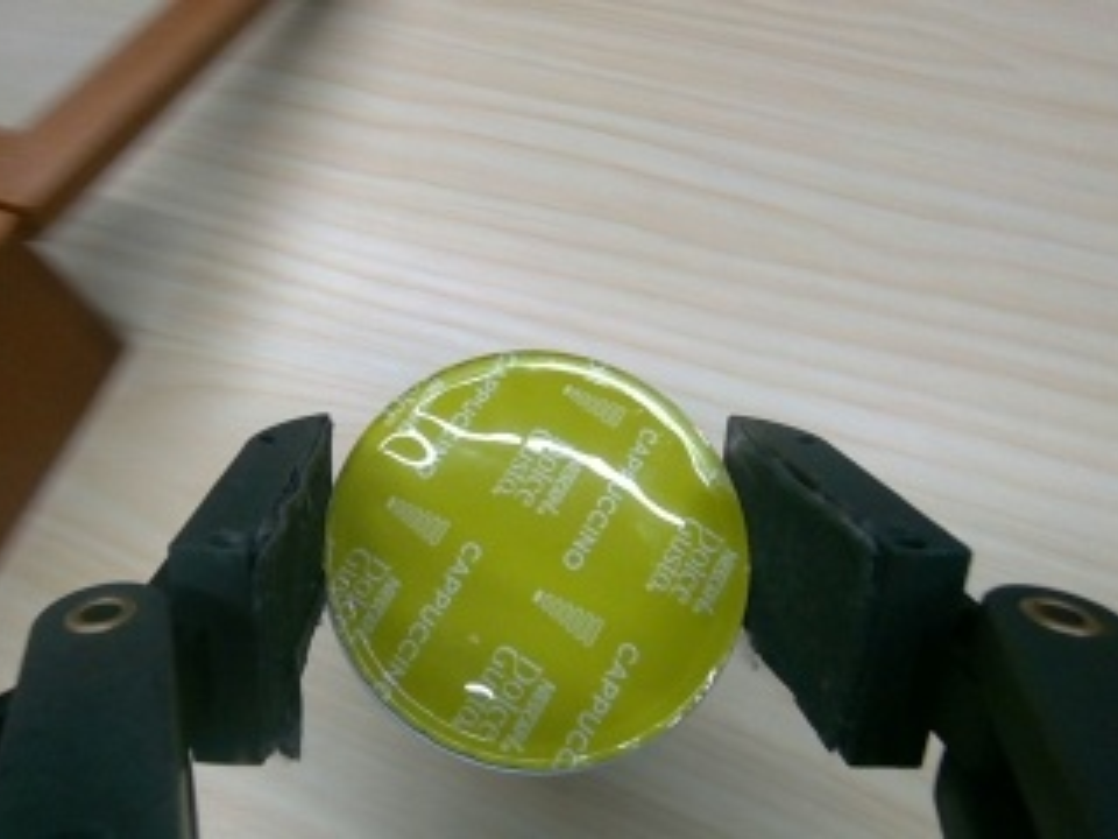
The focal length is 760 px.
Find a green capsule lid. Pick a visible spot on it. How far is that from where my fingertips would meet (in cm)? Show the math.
Where the fingertips would meet: at (519, 463), depth ≈ 11.2 cm
Green capsule lid: at (539, 550), depth ≈ 8.5 cm
Forward = object depth - fingertip depth = 8.5 - 11.2 = -2.7 cm
Right of the fingertips ≈ 0.0 cm
Down from the fingertips ≈ 0.8 cm
Distance = √(forward² + right² + down²) = √((-2.7)² + 0.0² + 0.8²) = 2.8 cm
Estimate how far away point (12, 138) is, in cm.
15.7
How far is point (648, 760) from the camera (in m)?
0.144
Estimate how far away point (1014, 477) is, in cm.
16.1
